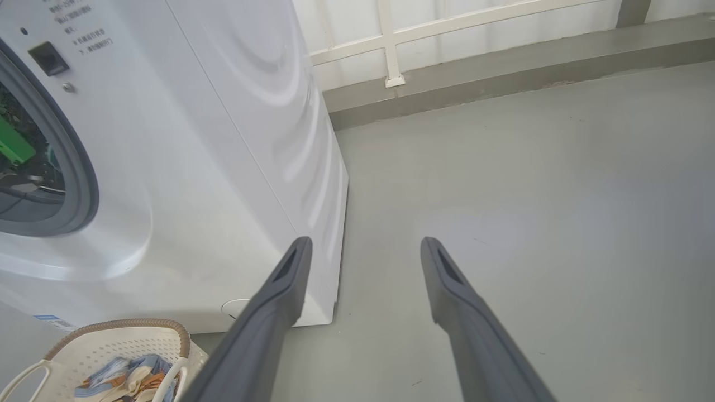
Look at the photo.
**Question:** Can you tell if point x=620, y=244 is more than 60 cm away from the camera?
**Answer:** no

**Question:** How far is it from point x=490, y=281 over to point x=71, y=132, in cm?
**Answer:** 53.9

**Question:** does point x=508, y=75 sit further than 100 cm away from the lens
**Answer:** no

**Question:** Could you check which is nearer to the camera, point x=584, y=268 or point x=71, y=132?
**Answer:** point x=71, y=132

